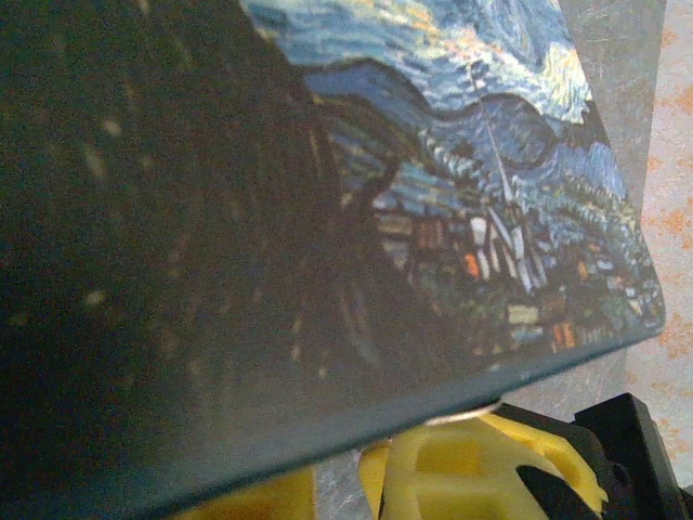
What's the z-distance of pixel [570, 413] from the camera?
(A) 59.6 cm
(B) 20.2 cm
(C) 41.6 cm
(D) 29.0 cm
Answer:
C
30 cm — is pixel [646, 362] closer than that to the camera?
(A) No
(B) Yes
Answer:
A
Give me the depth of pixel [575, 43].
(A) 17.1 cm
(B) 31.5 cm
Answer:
B
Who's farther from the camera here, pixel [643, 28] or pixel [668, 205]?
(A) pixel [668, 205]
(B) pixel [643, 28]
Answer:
A
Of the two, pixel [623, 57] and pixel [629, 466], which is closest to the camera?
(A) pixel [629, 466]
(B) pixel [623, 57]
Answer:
A
